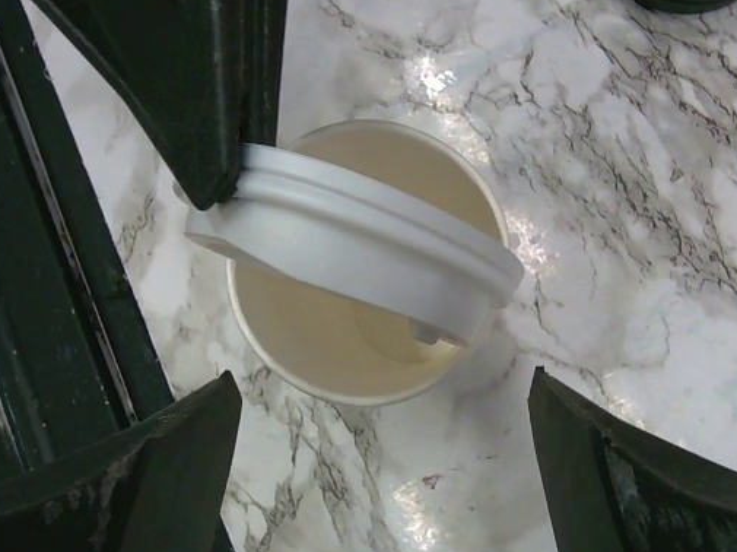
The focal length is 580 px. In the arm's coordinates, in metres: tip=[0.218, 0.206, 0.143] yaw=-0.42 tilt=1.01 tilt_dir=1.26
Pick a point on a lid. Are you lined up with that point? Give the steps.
Lid: pixel (305, 218)
Going straight down, the gripper lands at: (398, 392)
Gap right in the picture ≈ -0.004 m
Gap up in the picture ≈ 0.032 m
Picture right, in the arm's axes = (cos(yaw), sin(yaw)) = (cos(-0.42), sin(-0.42)) = (0.913, -0.408)
Picture up, in the arm's axes = (-sin(yaw), cos(yaw)) = (0.408, 0.913)
Move = gap right · picture right + gap up · picture up = -0.004 · (0.913, -0.408) + 0.032 · (0.408, 0.913) = (0.009, 0.031) m
New position = tip + move = (0.218, 0.206) + (0.009, 0.031) = (0.227, 0.237) m
Length of the move = √(0.009² + 0.031²) = 0.032 m
Lined up (within 0.02 m)? 0.032 ≥ 0.02, so no
